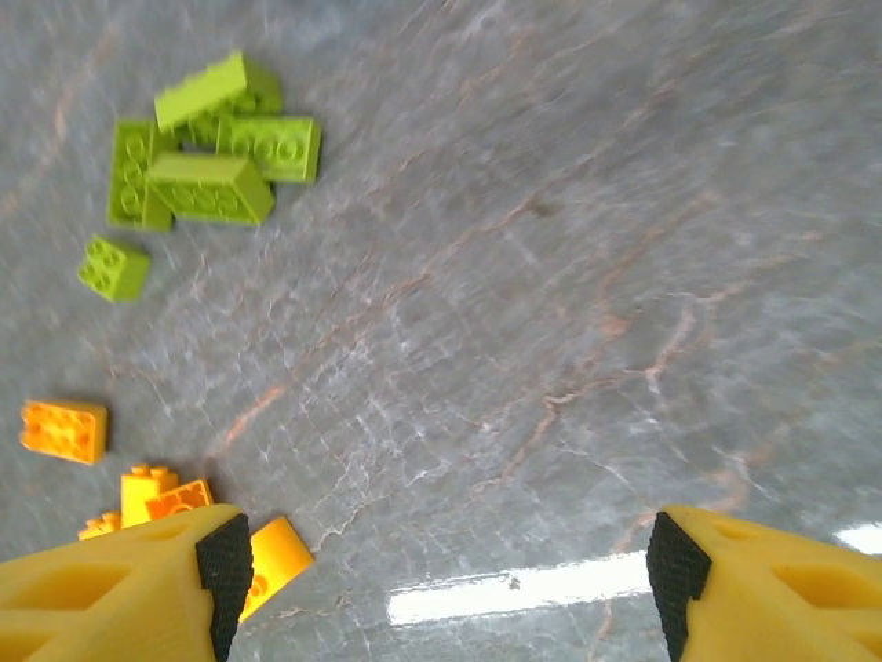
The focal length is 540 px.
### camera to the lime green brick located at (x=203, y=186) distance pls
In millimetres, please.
About 295 millimetres from the camera.

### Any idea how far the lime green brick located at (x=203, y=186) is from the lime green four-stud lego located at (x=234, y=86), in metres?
They're about 0.06 metres apart.

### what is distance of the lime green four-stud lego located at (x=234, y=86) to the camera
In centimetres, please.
The depth is 28 centimetres.

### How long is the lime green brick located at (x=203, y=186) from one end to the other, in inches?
It comes to about 3 inches.

